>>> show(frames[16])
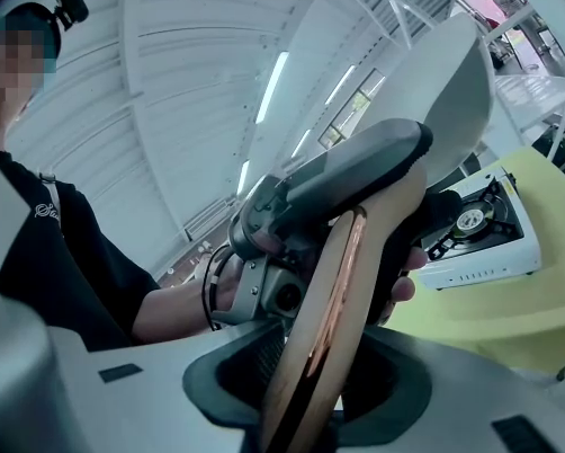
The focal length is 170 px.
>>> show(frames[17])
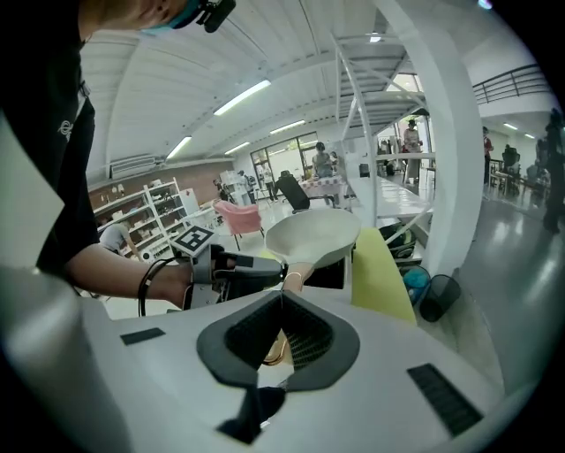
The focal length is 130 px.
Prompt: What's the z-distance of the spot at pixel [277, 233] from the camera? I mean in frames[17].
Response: approximately 1.6 ft

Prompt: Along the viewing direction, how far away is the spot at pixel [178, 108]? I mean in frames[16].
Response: approximately 5.8 ft

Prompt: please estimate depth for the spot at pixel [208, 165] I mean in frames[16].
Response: approximately 10.8 ft

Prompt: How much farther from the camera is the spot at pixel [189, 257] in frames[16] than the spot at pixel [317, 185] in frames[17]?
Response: 7.0 ft

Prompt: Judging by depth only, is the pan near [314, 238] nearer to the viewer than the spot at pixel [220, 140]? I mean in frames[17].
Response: yes

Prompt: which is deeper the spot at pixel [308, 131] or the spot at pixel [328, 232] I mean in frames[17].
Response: the spot at pixel [308, 131]

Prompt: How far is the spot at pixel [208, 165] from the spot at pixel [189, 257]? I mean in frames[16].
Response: approximately 8.4 ft

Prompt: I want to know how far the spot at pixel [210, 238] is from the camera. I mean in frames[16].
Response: approximately 15.4 ft

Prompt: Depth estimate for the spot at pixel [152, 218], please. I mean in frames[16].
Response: approximately 9.5 ft

